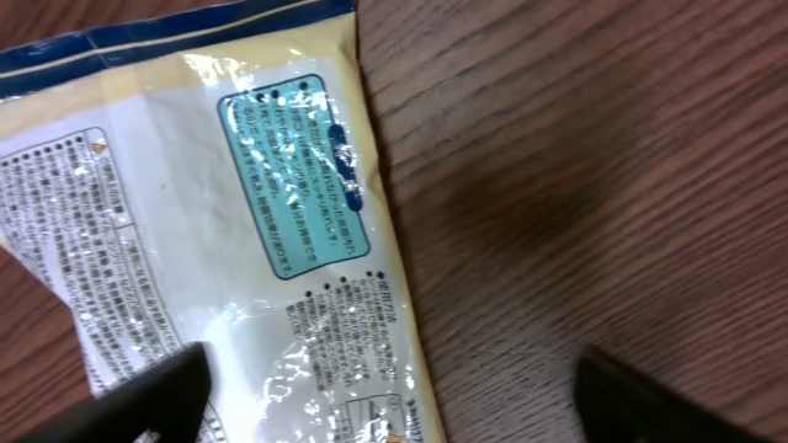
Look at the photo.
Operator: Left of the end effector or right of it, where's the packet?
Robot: left
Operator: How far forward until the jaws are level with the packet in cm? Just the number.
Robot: 5.9
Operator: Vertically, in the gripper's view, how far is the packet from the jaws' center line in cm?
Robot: 5.9 up
